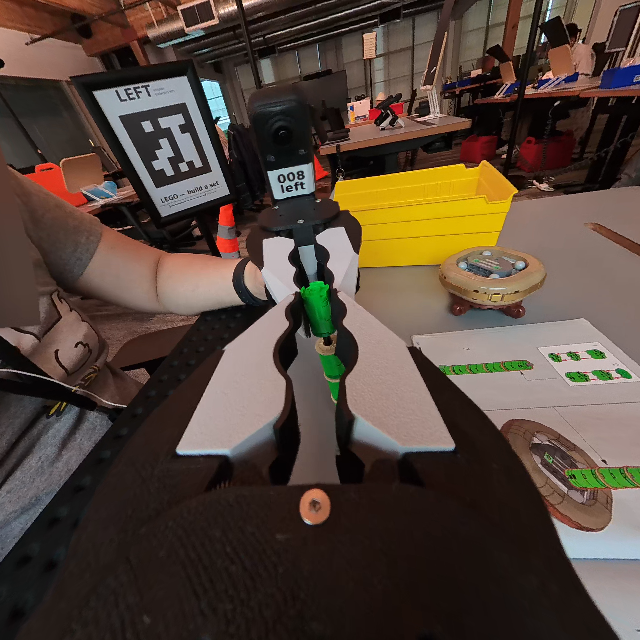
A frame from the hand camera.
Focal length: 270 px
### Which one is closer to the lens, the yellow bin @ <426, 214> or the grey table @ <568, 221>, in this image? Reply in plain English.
It looks like the yellow bin is nearer.

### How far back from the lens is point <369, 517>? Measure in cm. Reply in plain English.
I'd estimate 4.9 cm.

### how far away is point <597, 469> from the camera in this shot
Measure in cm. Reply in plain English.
Roughly 17.1 cm.

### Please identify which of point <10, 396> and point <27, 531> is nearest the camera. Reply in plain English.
Point <27, 531> is nearer.

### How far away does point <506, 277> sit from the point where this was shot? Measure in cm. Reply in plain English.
It's 27.5 cm away.

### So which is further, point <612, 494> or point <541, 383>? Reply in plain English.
Point <541, 383>, it's more distant.

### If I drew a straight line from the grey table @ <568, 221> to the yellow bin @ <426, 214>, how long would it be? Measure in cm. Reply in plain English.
roughly 29.1 cm

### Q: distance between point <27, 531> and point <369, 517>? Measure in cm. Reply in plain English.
The distance is about 28.6 cm.

